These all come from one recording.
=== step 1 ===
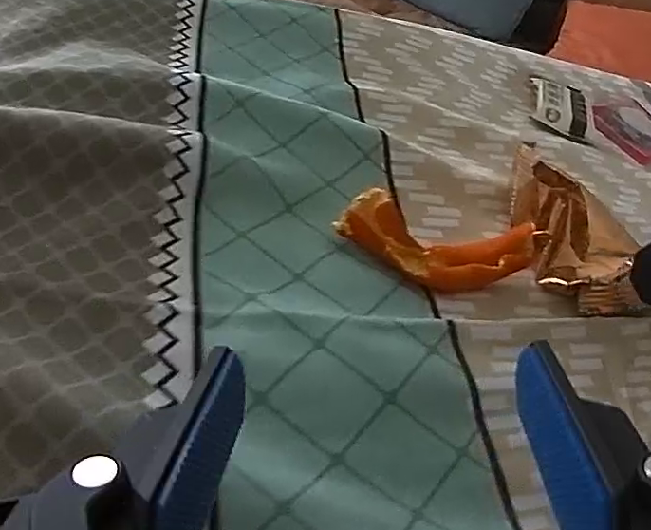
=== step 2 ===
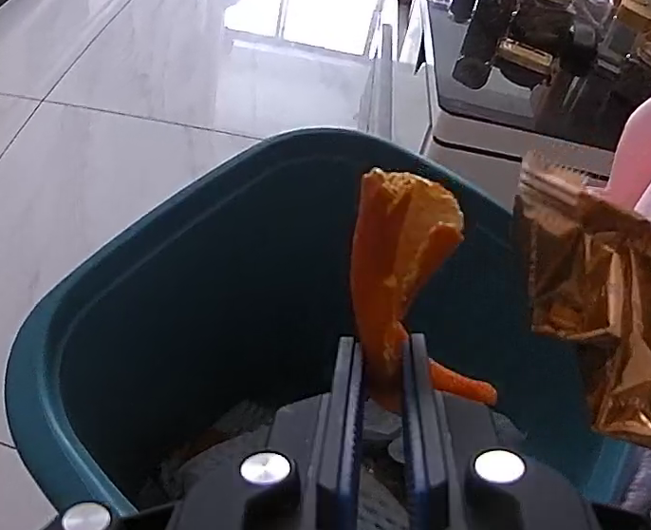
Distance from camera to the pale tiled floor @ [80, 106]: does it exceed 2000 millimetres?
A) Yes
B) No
B) No
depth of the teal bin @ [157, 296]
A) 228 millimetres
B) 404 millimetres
A) 228 millimetres
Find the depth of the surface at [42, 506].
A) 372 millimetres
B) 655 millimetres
B) 655 millimetres
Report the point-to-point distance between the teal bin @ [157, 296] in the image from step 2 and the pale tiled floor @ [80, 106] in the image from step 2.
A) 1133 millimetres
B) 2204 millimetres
A) 1133 millimetres
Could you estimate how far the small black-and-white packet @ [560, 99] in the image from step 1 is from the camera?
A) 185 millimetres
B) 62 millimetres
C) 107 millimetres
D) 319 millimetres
D) 319 millimetres
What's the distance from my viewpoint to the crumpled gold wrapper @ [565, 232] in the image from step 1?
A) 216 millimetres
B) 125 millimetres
A) 216 millimetres
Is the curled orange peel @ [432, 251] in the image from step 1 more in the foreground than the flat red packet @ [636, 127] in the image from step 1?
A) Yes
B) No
A) Yes
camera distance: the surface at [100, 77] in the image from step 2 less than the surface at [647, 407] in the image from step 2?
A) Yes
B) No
B) No
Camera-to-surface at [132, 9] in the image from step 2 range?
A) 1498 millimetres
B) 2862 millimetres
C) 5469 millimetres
A) 1498 millimetres
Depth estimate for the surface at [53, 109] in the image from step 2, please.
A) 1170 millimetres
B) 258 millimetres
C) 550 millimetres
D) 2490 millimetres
A) 1170 millimetres
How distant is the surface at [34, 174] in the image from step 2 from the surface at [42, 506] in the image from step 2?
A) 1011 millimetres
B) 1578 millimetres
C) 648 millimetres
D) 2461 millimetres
C) 648 millimetres
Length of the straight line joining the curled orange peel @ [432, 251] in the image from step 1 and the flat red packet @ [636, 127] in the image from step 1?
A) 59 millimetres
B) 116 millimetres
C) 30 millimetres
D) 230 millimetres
D) 230 millimetres
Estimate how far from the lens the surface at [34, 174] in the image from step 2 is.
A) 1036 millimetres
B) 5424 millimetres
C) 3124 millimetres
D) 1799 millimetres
A) 1036 millimetres
